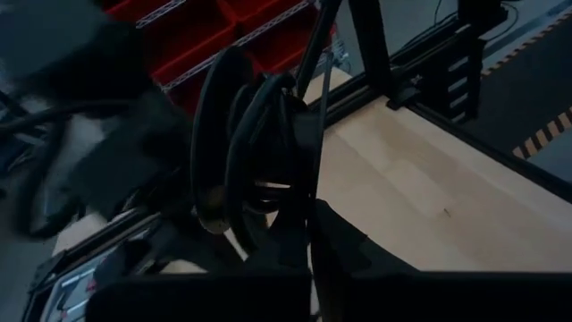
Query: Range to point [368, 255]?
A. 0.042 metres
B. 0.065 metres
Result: B
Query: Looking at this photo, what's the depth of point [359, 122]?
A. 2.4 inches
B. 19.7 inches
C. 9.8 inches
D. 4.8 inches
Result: B
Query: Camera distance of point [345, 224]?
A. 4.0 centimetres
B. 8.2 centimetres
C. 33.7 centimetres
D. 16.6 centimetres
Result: B
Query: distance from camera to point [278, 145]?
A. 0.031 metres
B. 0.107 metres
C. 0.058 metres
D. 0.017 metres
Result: B
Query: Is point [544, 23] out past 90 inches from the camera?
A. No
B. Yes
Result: A
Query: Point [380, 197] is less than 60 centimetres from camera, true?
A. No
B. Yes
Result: B
